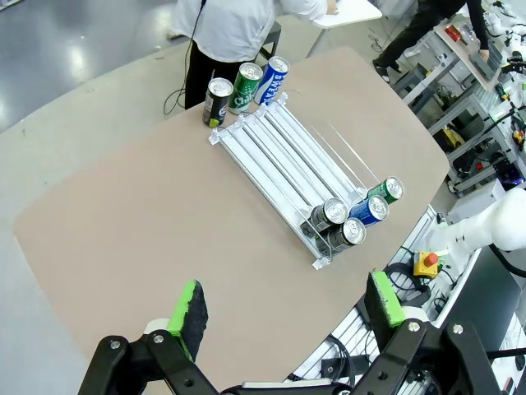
### Which appears later when sweeping across the photo from right to left, the blue Pocari Sweat can seen at (371,211) or the green Chilsung can seen at (251,73)?
the green Chilsung can

### If we keep only the pixel columns to the right of the green Chilsung can seen at (251,73)'s center, is the blue Pocari Sweat can seen at (371,211)'s center kept?
yes

### If your eyes travel down the frame, which of the green Chilsung can seen at (251,73) or the blue Pocari Sweat can seen at (371,211) is the final one they meet?
the blue Pocari Sweat can

### Scanning the photo bottom row first and moving up, which gets encountered earlier, the green Chilsung can seen at (251,73) or the blue Pocari Sweat can seen at (371,211)?
the blue Pocari Sweat can

